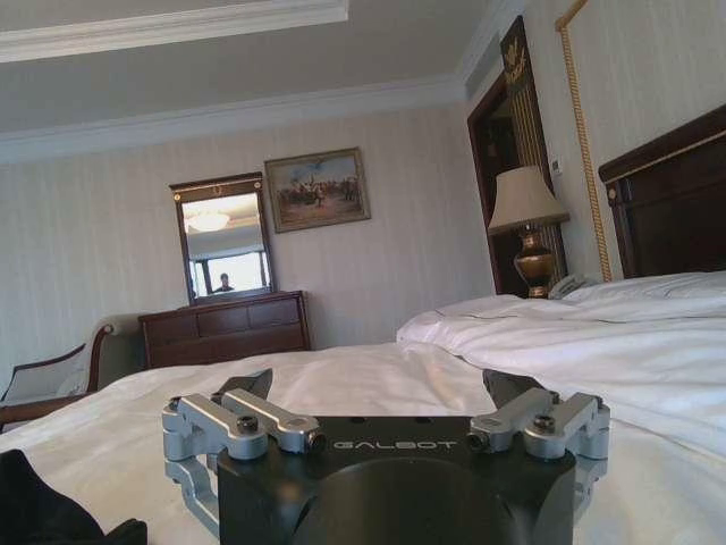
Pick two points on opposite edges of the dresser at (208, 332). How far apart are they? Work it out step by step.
True size: about 113.9 cm
Endpoints: (144, 342), (306, 318)
Apparent size = sqrt((306 - 144)^2 + (342 - 318)^2) = 164 px
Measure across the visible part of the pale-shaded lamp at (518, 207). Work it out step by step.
True size: about 56.2 cm
Endpoints: (498, 175), (553, 262)
Apparent size = sqrt((553 - 498)^2 + (262 - 175)^2) = 103 px
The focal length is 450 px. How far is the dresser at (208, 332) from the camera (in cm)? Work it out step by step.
Distance from the camera = focal length * true size / apparent size = 450 * 113.9 / 164 = 312.5 cm
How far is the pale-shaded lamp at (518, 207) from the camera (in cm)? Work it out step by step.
Distance from the camera = focal length * true size / apparent size = 450 * 56.2 / 103 = 245.5 cm
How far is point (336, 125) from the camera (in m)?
3.694
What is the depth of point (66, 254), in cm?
352.6
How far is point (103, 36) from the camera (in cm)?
262.7
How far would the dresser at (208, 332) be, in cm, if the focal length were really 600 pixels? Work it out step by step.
Distance from the camera = focal length * true size / apparent size = 600 * 113.9 / 164 = 416.7 cm
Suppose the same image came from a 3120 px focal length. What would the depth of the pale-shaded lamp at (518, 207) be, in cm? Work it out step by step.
Distance from the camera = focal length * true size / apparent size = 3120 * 56.2 / 103 = 1702.4 cm
